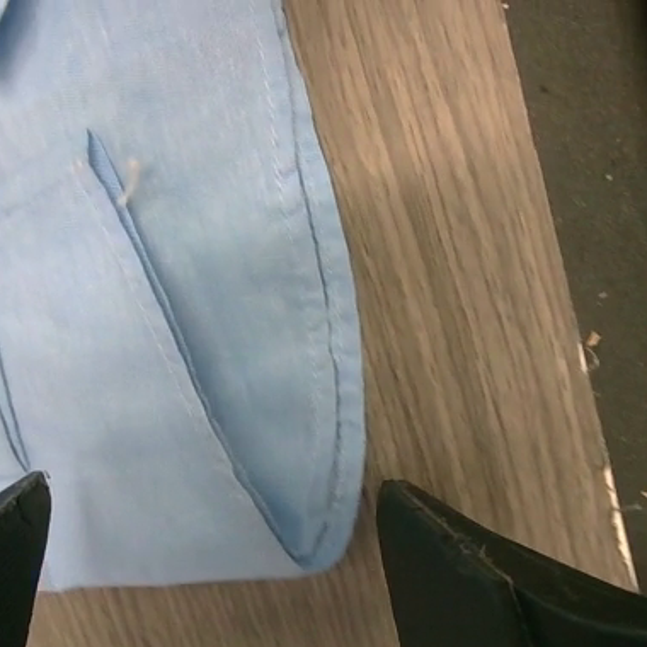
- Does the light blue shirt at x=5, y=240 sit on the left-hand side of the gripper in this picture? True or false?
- true
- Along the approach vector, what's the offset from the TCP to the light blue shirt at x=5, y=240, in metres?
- ~0.058 m
